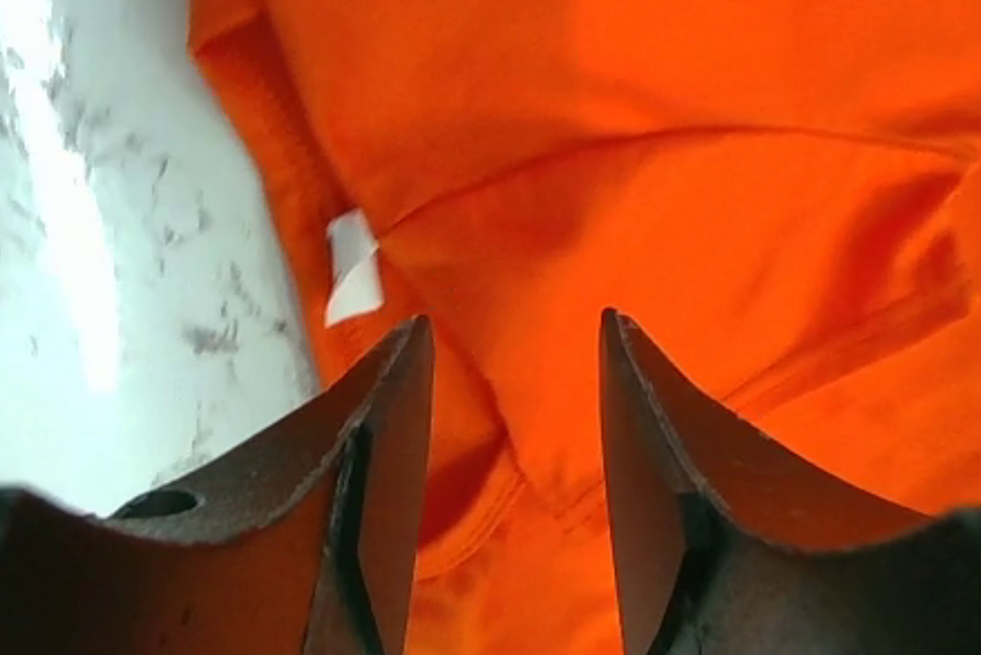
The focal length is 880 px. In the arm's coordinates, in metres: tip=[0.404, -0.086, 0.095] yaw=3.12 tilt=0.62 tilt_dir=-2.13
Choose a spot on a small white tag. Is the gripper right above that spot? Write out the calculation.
Small white tag: pixel (356, 293)
Spot straight below the gripper: (419, 216)
Error right in the picture ≈ -0.015 m
Error up in the picture ≈ -0.018 m
Picture right, in the arm's axes = (cos(yaw), sin(yaw)) = (cos(3.12), sin(3.12)) = (-1.000, 0.022)
Picture up, in the arm's axes = (-sin(yaw), cos(yaw)) = (-0.022, -1.000)
Move = error right × picture right + error up × picture up = -0.015 × (-1.000, 0.022) + (-0.018) × (-0.022, -1.000) = (0.015, 0.018) m
New position = tip + move = (0.404, -0.086) + (0.015, 0.018) = (0.419, -0.068) m
Length of the move = √(0.015² + 0.018²) = 0.023 m
Lined up (within 0.02 m)? 0.023 ≥ 0.02, so no
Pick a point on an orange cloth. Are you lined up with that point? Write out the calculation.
Orange cloth: pixel (823, 74)
Spot straight below the gripper: (419, 216)
Error right in the picture ≈ 0.115 m
Error up in the picture ≈ 0.025 m
Picture right, in the arm's axes = (cos(yaw), sin(yaw)) = (cos(3.12), sin(3.12)) = (-1.000, 0.022)
Picture up, in the arm's axes = (-sin(yaw), cos(yaw)) = (-0.022, -1.000)
Move = error right × picture right + error up × picture up = 0.115 × (-1.000, 0.022) + 0.025 × (-0.022, -1.000) = (-0.116, -0.022) m
New position = tip + move = (0.404, -0.086) + (-0.116, -0.022) = (0.288, -0.108) m
Length of the move = √((-0.116)² + (-0.022)²) = 0.118 m
Lined up (within 0.02 m)? 0.118 ≥ 0.02, so no
